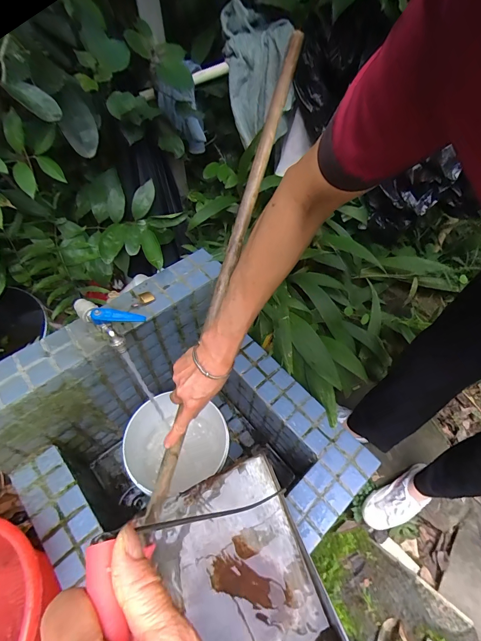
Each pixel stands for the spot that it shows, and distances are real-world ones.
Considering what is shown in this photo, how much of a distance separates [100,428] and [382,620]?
836mm

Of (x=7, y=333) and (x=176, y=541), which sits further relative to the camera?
(x=7, y=333)

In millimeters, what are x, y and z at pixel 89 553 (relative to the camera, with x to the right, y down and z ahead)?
(-70, 108, 151)

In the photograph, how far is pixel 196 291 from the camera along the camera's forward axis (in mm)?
702

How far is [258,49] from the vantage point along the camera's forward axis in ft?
2.143

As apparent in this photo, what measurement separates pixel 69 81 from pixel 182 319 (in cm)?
47.6

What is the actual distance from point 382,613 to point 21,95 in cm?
127.2

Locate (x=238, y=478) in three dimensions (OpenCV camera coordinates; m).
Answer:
(-0.004, 0.331, 0.680)

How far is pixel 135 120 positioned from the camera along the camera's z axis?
2.001 ft

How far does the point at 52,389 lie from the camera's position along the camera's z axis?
598 mm

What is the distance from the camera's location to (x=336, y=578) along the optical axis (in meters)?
0.832

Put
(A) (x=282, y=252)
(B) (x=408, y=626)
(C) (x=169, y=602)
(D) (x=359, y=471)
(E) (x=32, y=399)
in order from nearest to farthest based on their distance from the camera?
(C) (x=169, y=602) < (A) (x=282, y=252) < (E) (x=32, y=399) < (D) (x=359, y=471) < (B) (x=408, y=626)

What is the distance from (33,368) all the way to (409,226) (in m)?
0.845

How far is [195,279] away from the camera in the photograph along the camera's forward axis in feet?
2.340

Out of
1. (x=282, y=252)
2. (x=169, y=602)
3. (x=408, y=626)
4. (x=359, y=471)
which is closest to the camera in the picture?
(x=169, y=602)

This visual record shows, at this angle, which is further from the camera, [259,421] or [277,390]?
[259,421]

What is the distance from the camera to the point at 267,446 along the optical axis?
3.142 feet

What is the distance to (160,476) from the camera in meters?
0.473

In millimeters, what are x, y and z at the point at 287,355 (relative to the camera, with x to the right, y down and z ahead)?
(115, 86, 790)

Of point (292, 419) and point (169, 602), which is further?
point (292, 419)

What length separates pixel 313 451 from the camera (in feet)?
2.334

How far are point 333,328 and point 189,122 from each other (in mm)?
562
